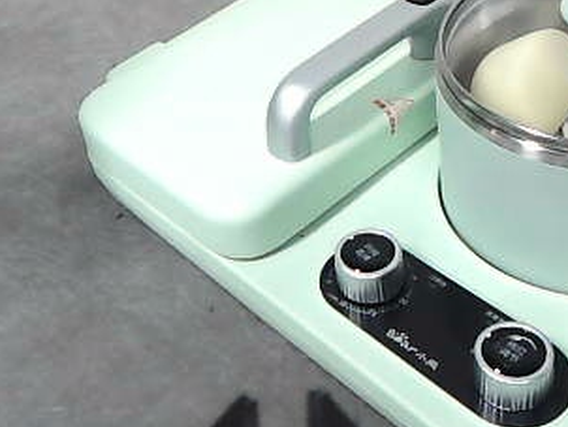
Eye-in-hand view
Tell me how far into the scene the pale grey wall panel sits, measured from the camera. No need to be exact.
no pale grey wall panel in view
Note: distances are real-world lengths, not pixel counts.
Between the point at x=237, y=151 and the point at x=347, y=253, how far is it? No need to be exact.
approximately 9 cm
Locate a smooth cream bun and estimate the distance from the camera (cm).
x=527, y=81, 41 cm
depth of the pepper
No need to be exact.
not visible
